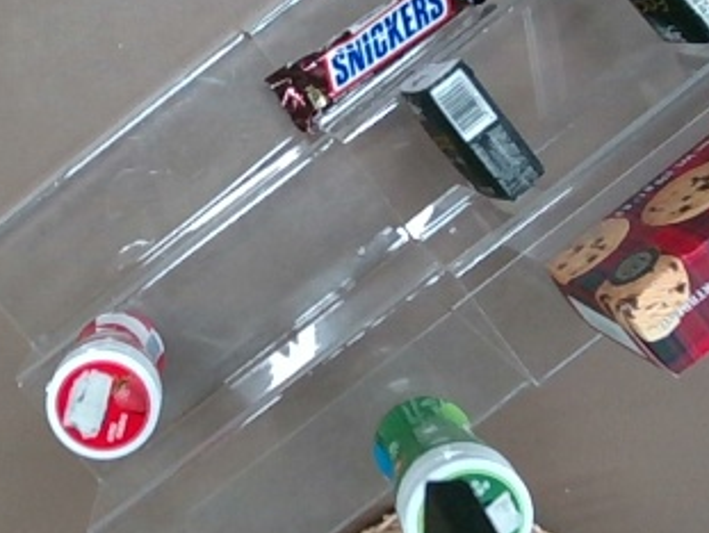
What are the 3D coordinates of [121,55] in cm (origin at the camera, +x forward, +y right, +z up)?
(55.6, -14.8, 13.4)

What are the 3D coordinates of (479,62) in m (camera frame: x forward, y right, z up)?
(0.590, 0.081, 0.132)

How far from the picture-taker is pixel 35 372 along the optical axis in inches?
21.41

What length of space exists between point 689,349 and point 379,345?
0.173 m

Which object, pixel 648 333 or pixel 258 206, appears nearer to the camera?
pixel 648 333

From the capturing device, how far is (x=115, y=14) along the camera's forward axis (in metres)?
0.552

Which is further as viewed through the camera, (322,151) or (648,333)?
(322,151)

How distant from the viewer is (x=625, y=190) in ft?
1.953

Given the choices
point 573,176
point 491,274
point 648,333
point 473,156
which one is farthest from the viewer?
point 573,176

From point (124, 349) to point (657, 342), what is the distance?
0.235 metres

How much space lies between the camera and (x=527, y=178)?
1.502 ft

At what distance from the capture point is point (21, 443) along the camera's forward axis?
592 millimetres

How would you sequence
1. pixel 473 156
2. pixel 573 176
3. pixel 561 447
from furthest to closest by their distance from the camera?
pixel 561 447 → pixel 573 176 → pixel 473 156

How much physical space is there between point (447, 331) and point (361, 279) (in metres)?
0.123

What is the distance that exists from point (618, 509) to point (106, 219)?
394 millimetres

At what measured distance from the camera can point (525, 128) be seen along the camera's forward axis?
595 mm

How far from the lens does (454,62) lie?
0.443m

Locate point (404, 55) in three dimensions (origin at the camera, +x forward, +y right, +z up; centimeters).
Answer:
(50.6, 2.8, 11.8)

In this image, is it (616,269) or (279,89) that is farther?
(279,89)

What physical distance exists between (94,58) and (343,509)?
0.314 metres

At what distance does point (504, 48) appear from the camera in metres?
0.590

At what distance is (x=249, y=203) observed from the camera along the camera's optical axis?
1.895 feet

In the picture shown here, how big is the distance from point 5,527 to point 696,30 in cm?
51.1
